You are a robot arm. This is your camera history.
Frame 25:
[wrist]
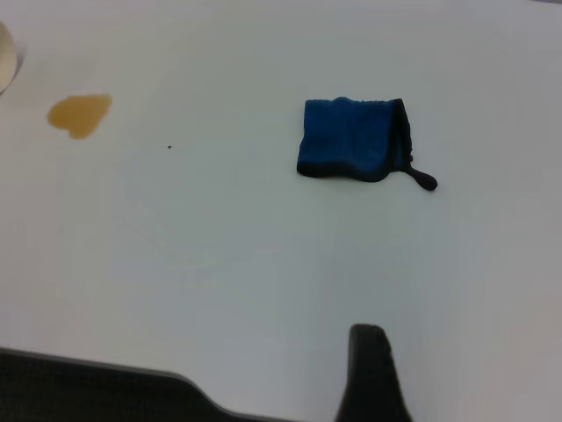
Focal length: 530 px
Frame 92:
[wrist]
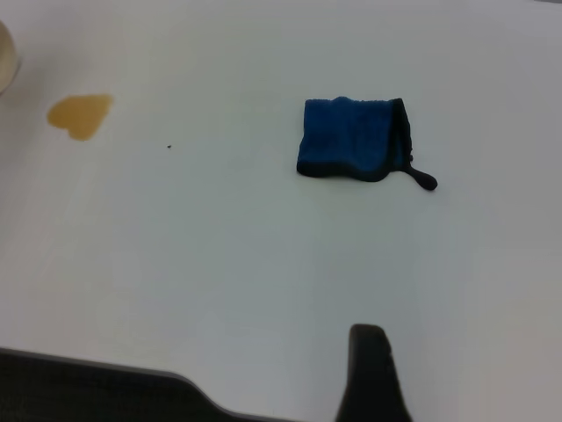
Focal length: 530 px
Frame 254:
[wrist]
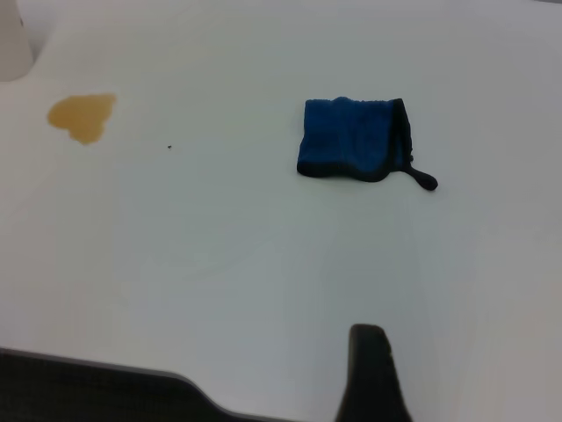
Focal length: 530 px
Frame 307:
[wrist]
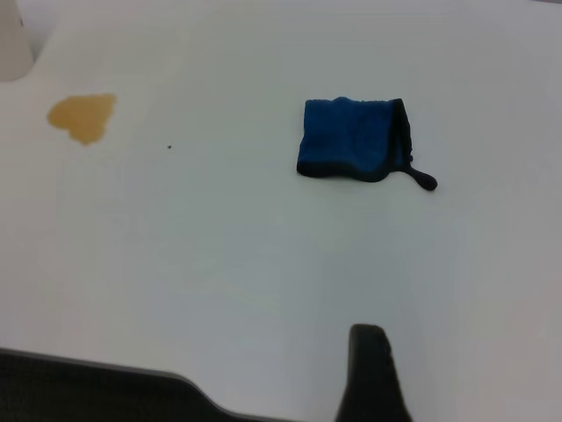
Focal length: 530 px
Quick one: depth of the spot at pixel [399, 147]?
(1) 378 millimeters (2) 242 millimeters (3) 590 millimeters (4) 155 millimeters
(3) 590 millimeters
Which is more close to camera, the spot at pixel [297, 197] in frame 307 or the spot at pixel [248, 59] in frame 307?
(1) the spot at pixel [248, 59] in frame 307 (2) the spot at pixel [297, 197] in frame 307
(2) the spot at pixel [297, 197] in frame 307
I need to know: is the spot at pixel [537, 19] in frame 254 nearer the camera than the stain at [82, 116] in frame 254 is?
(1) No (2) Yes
(1) No
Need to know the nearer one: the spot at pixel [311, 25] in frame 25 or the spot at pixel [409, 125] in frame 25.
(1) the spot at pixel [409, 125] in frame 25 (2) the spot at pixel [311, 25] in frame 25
(1) the spot at pixel [409, 125] in frame 25
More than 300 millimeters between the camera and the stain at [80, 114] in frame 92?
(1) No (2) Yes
(2) Yes
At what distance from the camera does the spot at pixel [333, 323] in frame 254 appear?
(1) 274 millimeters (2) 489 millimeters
(2) 489 millimeters
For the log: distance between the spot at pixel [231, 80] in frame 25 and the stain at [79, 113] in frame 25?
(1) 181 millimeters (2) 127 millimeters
(1) 181 millimeters
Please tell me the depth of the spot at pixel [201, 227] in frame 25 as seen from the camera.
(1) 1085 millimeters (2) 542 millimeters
(2) 542 millimeters
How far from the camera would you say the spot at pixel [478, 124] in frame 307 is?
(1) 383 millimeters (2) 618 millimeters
(2) 618 millimeters
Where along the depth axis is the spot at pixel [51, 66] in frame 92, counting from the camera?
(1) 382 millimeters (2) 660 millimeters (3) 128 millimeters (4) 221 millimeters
(2) 660 millimeters
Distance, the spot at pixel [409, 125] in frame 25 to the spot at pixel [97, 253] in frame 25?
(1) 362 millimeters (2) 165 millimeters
(1) 362 millimeters
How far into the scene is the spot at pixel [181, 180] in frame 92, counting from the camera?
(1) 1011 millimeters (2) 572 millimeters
(2) 572 millimeters
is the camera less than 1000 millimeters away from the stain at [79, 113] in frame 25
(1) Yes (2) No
(1) Yes
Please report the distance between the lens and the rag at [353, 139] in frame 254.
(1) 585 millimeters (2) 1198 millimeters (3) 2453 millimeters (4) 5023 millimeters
(1) 585 millimeters
